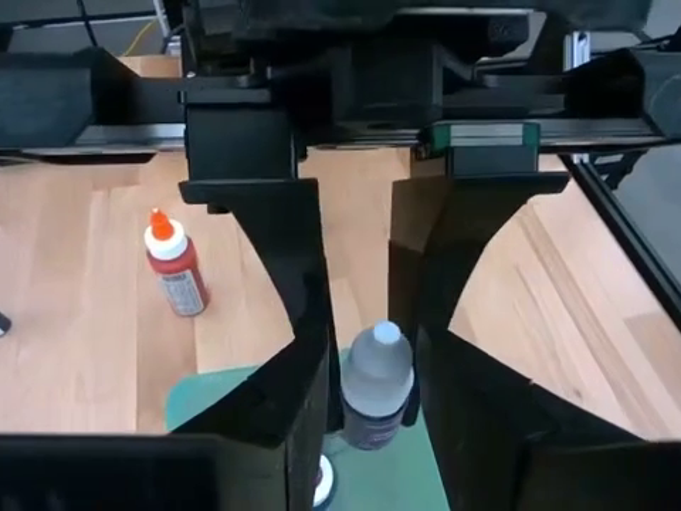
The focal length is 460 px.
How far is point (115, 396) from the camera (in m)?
0.36
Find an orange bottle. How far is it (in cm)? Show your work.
Location: (169, 249)
Endpoints: (154, 270), (196, 253)
Size in the image = √((196 - 154)² + (270 - 253)²) = 45 px
Actual size ≈ 3.3 cm
Depth = focal length × actual size / size in the image = 460 × 3.3 / 45 = 33.7 cm
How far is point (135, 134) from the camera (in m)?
0.11
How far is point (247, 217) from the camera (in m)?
0.11
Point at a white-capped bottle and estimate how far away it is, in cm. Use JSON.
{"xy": [378, 371], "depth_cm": 10.7}
